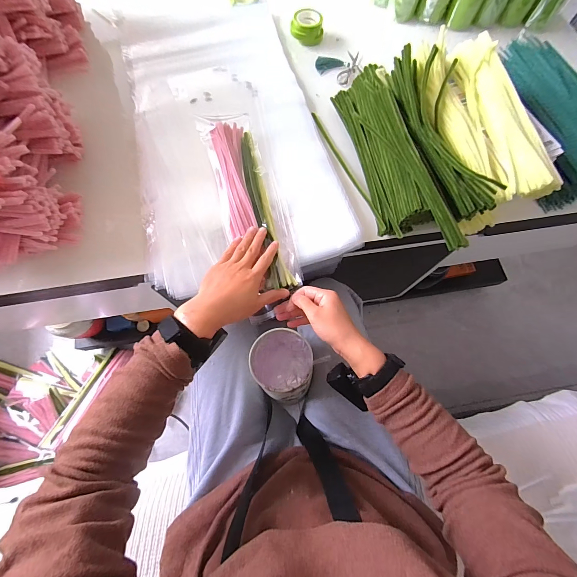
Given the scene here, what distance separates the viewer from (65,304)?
92.9 centimetres

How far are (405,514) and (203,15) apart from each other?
101.6cm

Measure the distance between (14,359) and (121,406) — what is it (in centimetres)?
97.3

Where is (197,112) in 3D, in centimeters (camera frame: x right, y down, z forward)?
(-16.9, -32.4, 53.8)

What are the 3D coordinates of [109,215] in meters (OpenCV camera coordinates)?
(-0.425, -0.173, 0.690)

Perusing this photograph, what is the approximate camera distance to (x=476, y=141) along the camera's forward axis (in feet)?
1.522

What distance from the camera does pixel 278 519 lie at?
0.338 m

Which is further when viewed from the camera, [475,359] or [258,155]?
[475,359]

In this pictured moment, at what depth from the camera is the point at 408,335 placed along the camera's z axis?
1.001 meters

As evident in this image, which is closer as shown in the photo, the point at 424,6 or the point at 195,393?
the point at 195,393

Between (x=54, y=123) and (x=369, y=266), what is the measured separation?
0.796m

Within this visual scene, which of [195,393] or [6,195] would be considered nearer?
[6,195]

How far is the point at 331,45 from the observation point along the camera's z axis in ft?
2.097

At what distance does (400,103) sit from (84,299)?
1034mm

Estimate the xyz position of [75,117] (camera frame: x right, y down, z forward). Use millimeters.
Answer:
(-462, -371, 632)

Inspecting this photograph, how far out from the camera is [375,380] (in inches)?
14.59

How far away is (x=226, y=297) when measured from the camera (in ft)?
1.178

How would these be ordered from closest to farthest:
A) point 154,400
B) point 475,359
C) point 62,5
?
point 154,400 < point 62,5 < point 475,359

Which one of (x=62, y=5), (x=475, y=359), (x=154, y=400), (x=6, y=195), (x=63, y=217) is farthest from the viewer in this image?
(x=475, y=359)

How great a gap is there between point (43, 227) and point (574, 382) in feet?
5.001

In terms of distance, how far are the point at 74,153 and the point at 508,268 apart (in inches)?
58.04

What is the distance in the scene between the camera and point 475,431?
24.11 inches

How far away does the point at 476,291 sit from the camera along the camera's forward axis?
3.423 feet
